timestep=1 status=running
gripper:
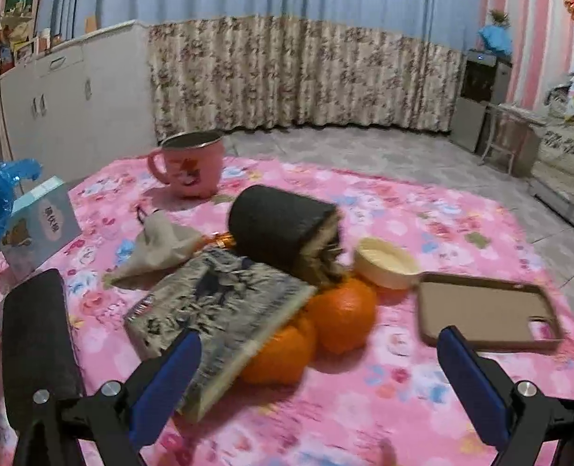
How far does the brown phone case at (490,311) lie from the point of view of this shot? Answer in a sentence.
It's 19.6 centimeters away.
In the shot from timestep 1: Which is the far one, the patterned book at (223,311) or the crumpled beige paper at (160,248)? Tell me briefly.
The crumpled beige paper, by depth.
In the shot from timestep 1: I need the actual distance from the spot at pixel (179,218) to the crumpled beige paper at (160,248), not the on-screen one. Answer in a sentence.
They're about 8.7 centimeters apart.
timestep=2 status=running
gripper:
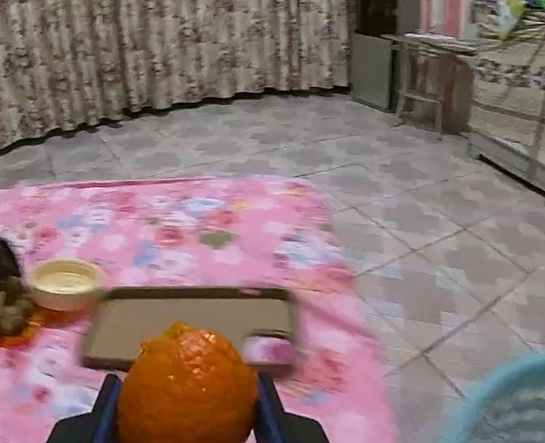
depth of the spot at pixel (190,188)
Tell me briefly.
46.1 centimeters.
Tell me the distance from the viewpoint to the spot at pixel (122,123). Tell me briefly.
232.1 centimeters, roughly.
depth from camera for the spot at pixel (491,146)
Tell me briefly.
Maybe 193.2 centimeters.
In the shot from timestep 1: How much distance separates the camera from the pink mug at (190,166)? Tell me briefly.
About 31.3 centimeters from the camera.
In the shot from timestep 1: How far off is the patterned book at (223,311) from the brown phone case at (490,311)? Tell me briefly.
Approximately 21.5 centimeters.
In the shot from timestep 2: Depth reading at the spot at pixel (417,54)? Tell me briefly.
Close to 244.6 centimeters.
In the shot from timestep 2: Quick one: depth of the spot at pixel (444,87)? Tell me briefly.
240.8 centimeters from the camera.
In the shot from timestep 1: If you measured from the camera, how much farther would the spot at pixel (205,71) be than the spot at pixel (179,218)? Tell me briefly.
Close to 155.0 centimeters.
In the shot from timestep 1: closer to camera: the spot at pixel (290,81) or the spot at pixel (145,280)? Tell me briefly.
Closer: the spot at pixel (145,280)
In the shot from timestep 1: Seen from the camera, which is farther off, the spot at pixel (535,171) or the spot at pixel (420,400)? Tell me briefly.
Looks like the spot at pixel (535,171).
